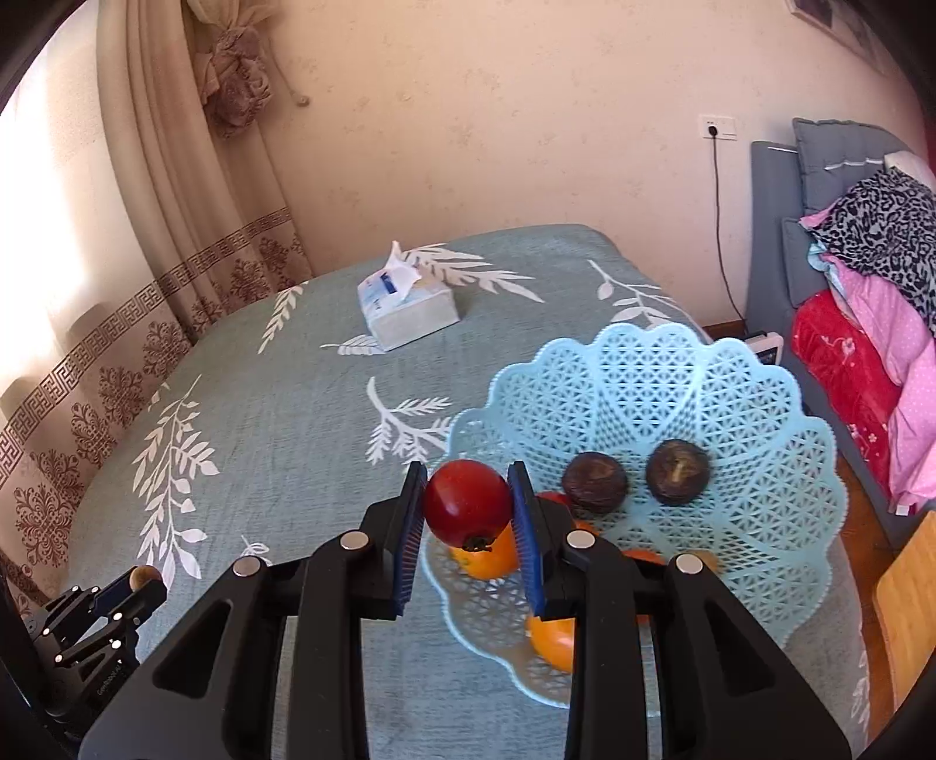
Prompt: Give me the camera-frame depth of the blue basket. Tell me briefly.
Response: 22.2 centimetres or so.

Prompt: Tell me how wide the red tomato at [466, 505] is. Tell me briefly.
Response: Around 2.8 centimetres, I'd say.

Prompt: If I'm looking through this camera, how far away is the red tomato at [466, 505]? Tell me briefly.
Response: I'd say 10.4 centimetres.

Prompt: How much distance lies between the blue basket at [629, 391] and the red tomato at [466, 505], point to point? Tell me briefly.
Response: Around 16.4 centimetres, point to point.

